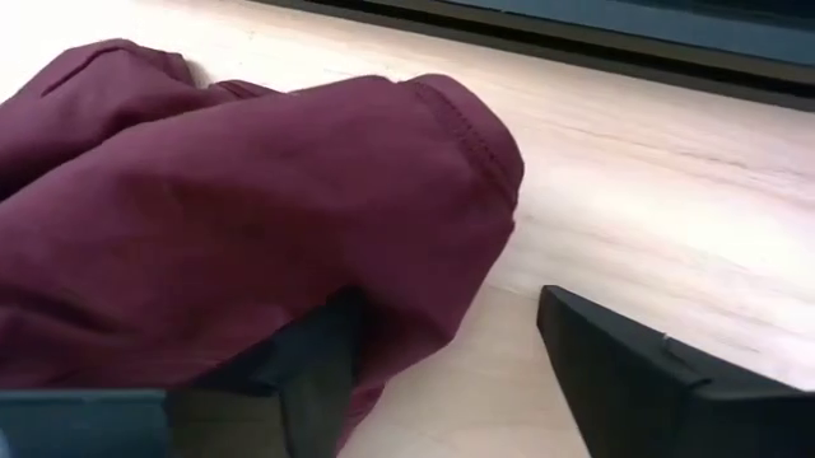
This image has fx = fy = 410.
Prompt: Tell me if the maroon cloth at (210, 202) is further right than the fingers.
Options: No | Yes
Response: No

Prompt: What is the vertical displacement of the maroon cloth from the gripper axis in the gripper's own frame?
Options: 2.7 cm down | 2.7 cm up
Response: 2.7 cm up

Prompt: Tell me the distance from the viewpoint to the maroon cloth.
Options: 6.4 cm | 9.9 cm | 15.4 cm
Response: 9.9 cm

